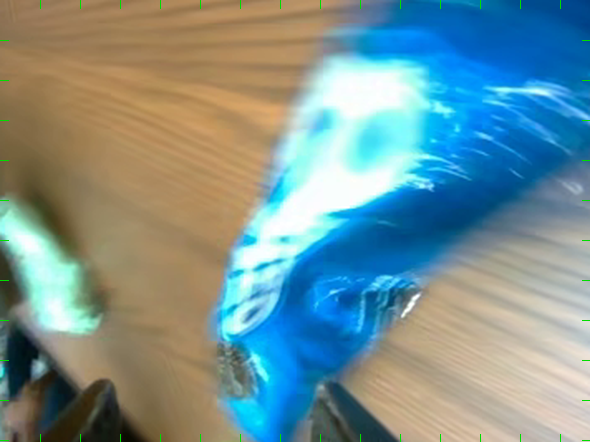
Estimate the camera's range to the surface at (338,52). about 14cm
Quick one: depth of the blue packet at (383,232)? about 13cm
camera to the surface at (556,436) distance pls about 15cm
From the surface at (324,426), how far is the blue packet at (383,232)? about 6cm
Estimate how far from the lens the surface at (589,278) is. about 13cm
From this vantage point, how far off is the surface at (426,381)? about 18cm
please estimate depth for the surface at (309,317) about 15cm
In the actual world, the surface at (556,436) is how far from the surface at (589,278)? about 5cm
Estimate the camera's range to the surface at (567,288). about 13cm
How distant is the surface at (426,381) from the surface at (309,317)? about 5cm
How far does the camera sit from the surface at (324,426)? about 9cm
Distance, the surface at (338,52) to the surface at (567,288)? about 8cm
